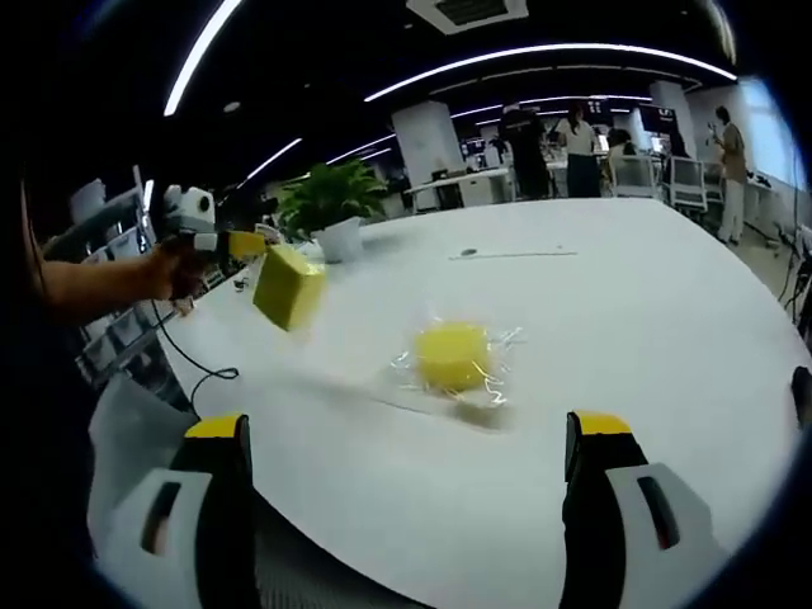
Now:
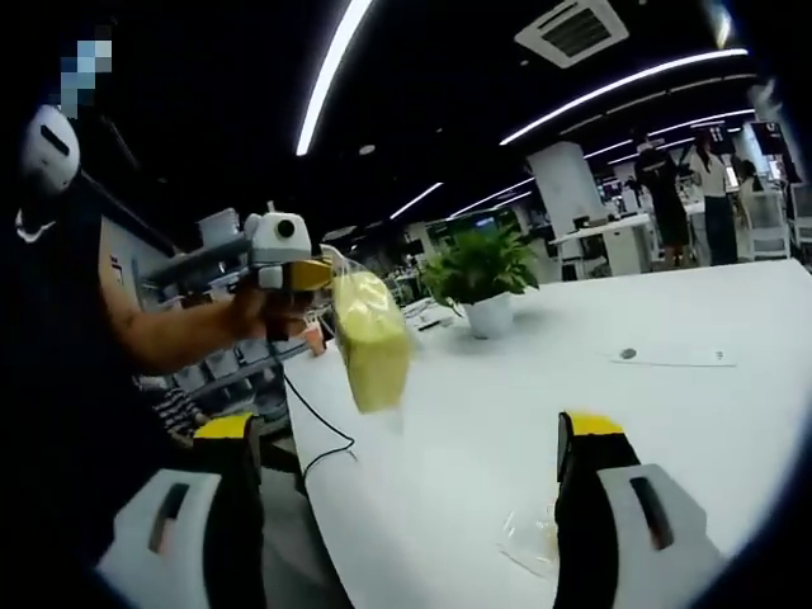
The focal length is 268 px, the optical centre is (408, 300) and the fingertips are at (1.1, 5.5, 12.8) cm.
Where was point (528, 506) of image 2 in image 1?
[386, 360]
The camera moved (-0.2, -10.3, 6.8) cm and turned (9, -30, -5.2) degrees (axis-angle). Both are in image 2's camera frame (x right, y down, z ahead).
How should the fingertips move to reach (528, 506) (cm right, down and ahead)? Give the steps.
Match in image 1: (386, 360)
Lens distortion: too large to triangulate
Depth by eye ≈ 21.7 cm
Right of the camera ≈ 13.9 cm
Down from the camera ≈ 23.8 cm
From the fingertips = (right, down, depth) - fingertips = (13.9, 23.8, 21.7) - (1.1, 5.5, 12.8) = (12.8, 18.3, 8.9) cm
Would closing now pinch that exact spot? no
